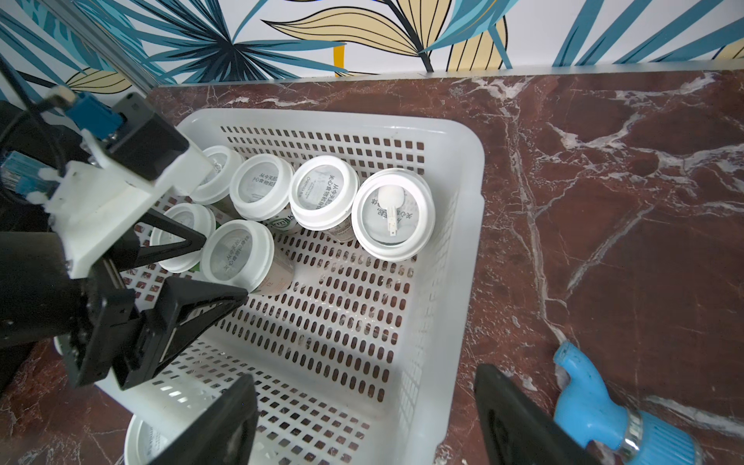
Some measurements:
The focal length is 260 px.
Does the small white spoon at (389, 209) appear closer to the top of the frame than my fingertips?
Yes.
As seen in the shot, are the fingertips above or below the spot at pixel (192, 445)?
In the shot, the fingertips are above the spot at pixel (192, 445).
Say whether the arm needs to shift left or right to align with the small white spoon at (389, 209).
I'm going with right.
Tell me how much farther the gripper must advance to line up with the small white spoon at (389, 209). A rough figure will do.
The small white spoon at (389, 209) is 15 centimeters ahead.
